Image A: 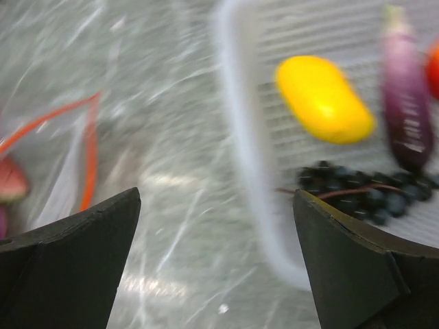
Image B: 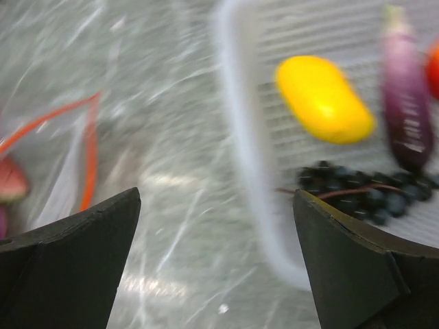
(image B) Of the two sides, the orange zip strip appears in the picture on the left.
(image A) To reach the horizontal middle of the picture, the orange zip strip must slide right.
